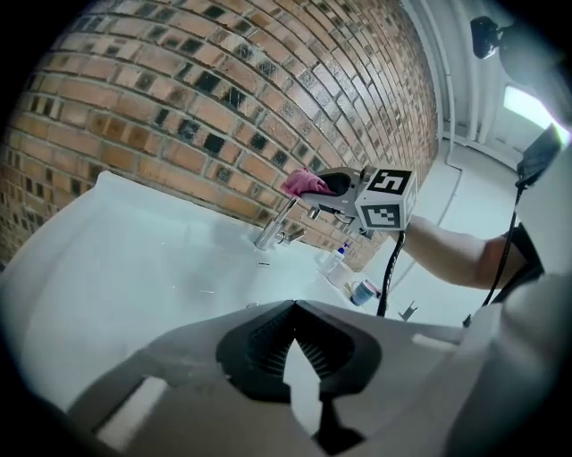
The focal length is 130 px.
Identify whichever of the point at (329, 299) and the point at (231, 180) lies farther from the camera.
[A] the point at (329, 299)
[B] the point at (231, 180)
[A]
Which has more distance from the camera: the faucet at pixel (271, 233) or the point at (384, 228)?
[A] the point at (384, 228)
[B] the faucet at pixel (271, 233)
[B]
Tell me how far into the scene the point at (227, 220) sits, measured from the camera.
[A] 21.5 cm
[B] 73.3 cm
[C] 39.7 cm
[C]
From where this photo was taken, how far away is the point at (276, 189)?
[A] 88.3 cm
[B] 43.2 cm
[B]
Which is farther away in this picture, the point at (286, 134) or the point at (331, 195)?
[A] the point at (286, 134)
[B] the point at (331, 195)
[A]
